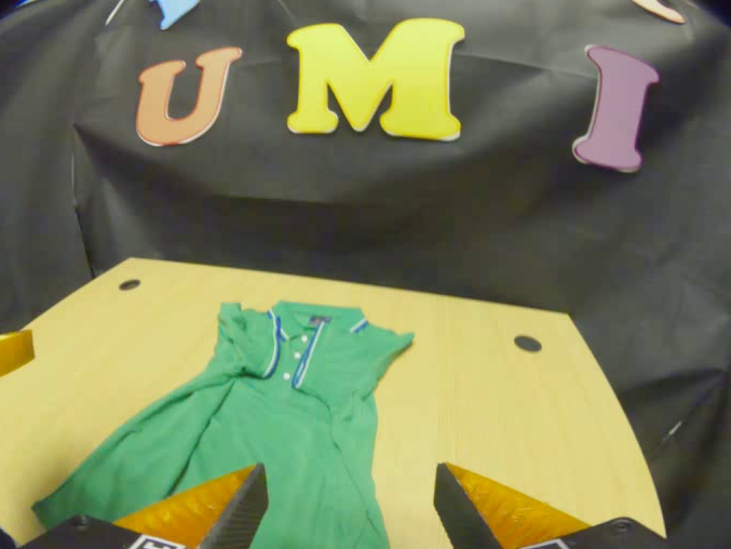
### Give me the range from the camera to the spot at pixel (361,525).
24.8 centimeters

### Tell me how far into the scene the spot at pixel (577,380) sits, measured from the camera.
47.5 centimeters

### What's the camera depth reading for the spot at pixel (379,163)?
64.1 centimeters

